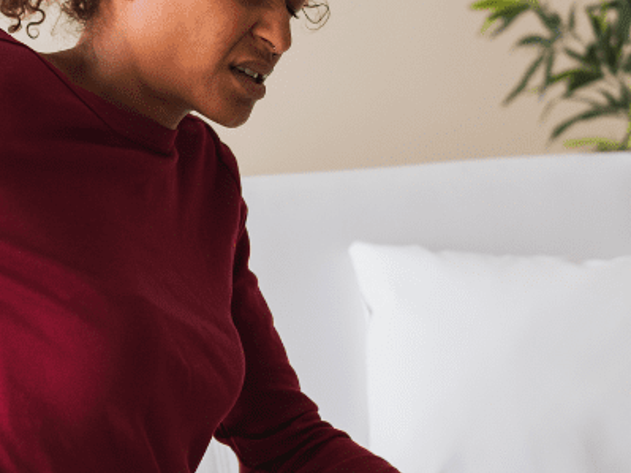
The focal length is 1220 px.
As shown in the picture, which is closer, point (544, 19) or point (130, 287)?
point (130, 287)

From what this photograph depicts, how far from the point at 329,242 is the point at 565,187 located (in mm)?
381

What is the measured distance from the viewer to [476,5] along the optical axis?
2268 mm

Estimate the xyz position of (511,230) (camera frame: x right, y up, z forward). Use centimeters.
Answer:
(28, 1, 182)

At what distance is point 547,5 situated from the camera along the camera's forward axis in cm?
254

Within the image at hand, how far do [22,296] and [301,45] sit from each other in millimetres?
1592

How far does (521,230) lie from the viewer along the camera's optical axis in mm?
1820

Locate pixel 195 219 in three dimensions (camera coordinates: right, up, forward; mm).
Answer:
(-96, 14, 976)

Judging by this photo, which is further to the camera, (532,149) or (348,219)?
(532,149)

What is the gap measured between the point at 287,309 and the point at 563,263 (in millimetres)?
376

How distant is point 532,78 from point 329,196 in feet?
2.99

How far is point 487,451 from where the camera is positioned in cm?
155

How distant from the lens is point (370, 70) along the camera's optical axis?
240 centimetres

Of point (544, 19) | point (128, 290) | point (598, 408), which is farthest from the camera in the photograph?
point (544, 19)

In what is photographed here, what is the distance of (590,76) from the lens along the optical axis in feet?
7.60

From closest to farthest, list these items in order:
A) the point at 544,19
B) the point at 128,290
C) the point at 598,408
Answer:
the point at 128,290, the point at 598,408, the point at 544,19

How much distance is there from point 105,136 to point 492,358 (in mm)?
824

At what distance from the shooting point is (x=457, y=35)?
98.0 inches

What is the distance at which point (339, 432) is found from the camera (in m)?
1.09

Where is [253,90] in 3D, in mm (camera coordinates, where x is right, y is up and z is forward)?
(-48, 112, 941)

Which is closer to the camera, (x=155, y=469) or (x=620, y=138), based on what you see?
(x=155, y=469)

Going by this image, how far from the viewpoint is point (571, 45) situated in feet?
8.68

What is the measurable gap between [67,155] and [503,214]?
3.51ft
